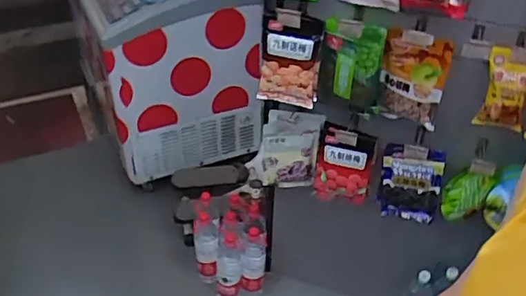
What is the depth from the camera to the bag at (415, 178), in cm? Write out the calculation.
Opposite edges: (417, 145), (405, 219)
Real size across the view ≈ 20.5 cm
Size in pixels = √((417 − 405)² + (219 − 145)²) = 75 px
Focal length ≈ 520 px
Distance = focal length × real size ÷ size in pixels = 520 × 20.5 ÷ 75 = 142.1 cm
